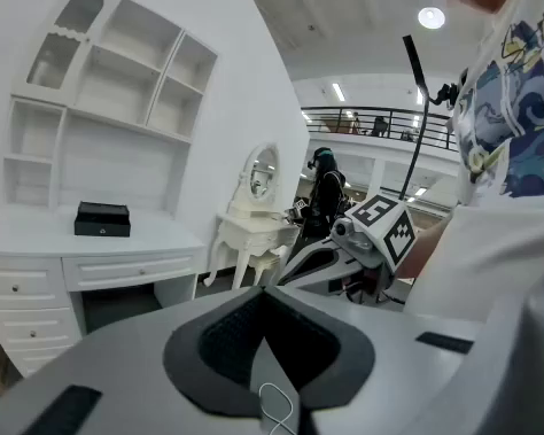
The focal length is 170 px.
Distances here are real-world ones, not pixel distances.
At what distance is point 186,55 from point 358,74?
3.396 m

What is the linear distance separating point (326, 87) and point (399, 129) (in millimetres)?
1843

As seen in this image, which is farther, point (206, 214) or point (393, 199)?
point (206, 214)

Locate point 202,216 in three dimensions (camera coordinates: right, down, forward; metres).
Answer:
(-0.575, -0.004, 1.373)

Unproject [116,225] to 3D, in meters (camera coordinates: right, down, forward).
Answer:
(-0.627, 0.046, 0.557)

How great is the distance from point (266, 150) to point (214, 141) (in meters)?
0.670

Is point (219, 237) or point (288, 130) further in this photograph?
point (288, 130)

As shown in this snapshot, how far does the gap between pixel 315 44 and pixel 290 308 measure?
3.986 metres

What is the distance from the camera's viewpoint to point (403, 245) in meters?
0.184

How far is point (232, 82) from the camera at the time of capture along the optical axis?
45.12 inches

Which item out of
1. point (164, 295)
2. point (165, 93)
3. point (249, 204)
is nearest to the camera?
point (165, 93)

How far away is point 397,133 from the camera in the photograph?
2970 millimetres

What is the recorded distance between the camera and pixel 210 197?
1385 millimetres

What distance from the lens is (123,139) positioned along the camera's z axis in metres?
0.756

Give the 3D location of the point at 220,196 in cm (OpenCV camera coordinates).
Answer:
(-44.7, -17.8, 146.6)

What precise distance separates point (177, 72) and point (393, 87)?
13.000ft

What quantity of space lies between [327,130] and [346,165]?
1.015 meters

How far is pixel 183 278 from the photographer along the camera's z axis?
941 mm

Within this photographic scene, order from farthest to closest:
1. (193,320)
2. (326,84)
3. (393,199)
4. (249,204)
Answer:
(326,84) > (249,204) > (393,199) > (193,320)

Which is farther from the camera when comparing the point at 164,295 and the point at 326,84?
the point at 326,84

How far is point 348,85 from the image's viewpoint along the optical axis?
298.5 cm

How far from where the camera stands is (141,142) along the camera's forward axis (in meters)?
0.850

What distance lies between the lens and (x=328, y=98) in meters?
3.440
